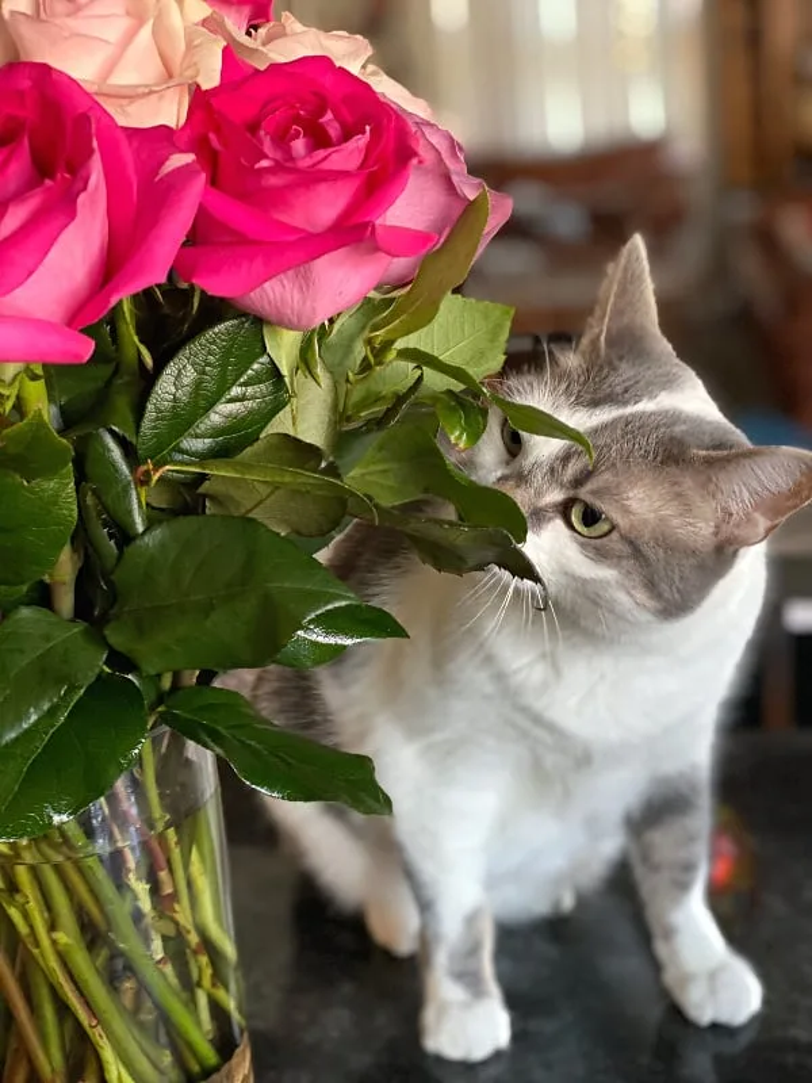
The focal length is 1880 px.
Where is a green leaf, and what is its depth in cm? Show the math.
Position in the image: (217, 594)
Edges: (117, 603), (347, 589)
Size in pixels = √((347 - 117)² + (603 - 589)²) = 230 px
True size ≈ 7.1 cm
Depth = focal length · true size / size in pixels = 1880 · 7.1 / 230 = 58.0 cm
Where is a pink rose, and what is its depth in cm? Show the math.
Position in the image: (316, 192)
Edges: (202, 201), (505, 198)
Size in pixels = √((505 - 202)² + (201 - 198)²) = 303 px
True size ≈ 8.7 cm
Depth = focal length · true size / size in pixels = 1880 · 8.7 / 303 = 54.0 cm
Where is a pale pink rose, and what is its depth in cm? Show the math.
Position in the image: (314, 43)
Edges: (209, 19), (428, 106)
Size in pixels = √((428 - 209)² + (106 - 19)²) = 236 px
True size ≈ 7.3 cm
Depth = focal length · true size / size in pixels = 1880 · 7.3 / 236 = 58.2 cm
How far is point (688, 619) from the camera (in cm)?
77.3
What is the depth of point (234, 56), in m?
0.569
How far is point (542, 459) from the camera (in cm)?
77.6
